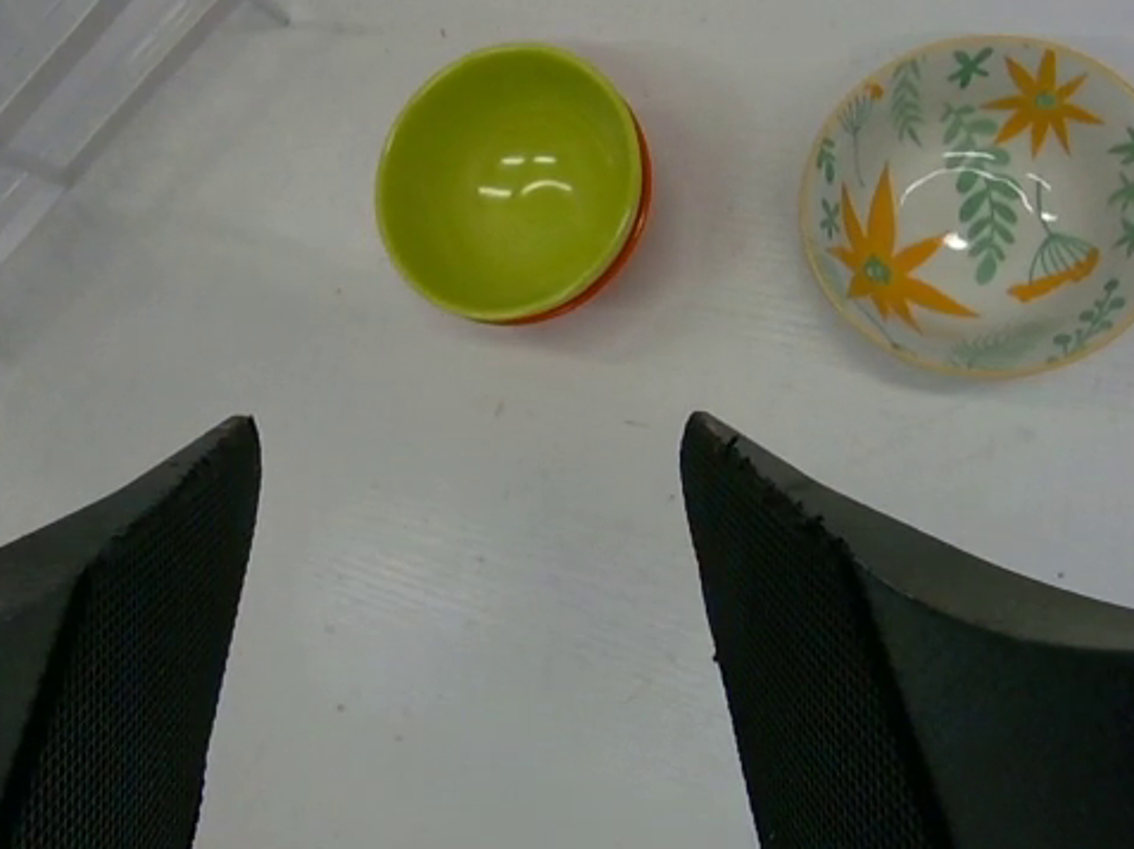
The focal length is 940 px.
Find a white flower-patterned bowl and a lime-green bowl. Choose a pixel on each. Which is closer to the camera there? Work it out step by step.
White flower-patterned bowl: pixel (992, 200), depth: about 36.2 cm
Lime-green bowl: pixel (512, 160), depth: about 40.4 cm
Comparison: 36.2 < 40.4
Closer: white flower-patterned bowl
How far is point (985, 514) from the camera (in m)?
0.359
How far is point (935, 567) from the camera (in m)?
0.085
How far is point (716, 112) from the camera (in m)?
0.410
